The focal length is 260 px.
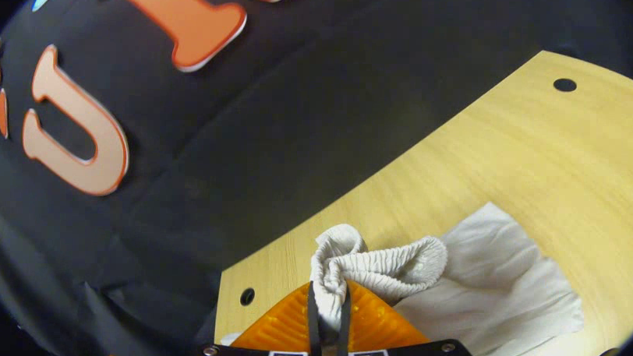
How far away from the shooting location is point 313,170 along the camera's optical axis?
538 mm

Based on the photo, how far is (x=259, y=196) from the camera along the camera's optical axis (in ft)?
1.822

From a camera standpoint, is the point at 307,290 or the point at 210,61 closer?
the point at 307,290

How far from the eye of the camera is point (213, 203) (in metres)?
0.547

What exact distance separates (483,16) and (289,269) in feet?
2.625

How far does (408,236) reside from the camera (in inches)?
15.03

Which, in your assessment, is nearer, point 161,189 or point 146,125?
point 146,125

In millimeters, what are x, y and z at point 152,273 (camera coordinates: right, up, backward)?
(-550, -363, -648)

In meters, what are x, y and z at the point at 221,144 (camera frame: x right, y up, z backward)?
(-0.190, 0.075, -0.468)

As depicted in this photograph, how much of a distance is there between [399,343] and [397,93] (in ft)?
1.611

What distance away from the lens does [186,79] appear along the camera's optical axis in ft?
1.230

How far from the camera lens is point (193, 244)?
1.983 feet

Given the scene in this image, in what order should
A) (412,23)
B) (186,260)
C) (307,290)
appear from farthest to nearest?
(186,260), (412,23), (307,290)

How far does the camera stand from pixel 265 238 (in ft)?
2.044

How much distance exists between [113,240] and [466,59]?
1.094 metres

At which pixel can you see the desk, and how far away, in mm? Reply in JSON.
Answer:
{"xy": [525, 146], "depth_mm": 324}

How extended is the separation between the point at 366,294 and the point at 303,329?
0.043 metres

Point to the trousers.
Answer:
(493, 279)

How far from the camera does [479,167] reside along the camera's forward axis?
375mm
